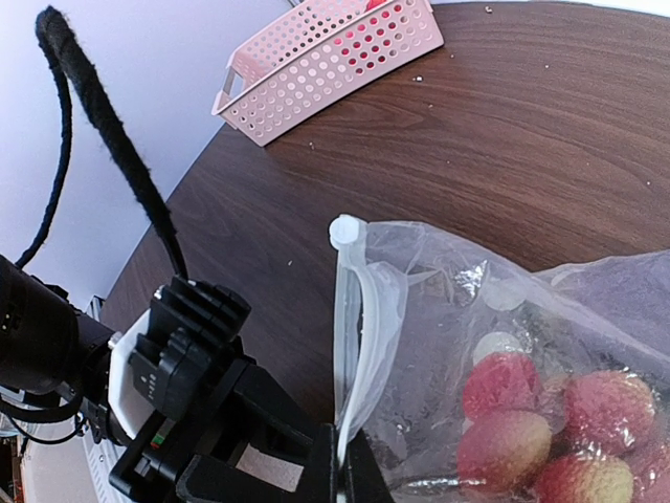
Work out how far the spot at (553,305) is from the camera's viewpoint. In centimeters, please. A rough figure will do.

Around 18 centimeters.

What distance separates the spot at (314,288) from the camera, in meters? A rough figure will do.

Around 0.29 meters.

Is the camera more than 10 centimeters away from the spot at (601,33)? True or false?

True.

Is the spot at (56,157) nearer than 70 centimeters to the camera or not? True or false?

True.

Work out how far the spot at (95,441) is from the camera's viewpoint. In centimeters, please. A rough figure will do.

Around 36 centimeters.

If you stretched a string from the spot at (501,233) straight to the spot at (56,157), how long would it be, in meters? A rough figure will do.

Around 0.65 meters.

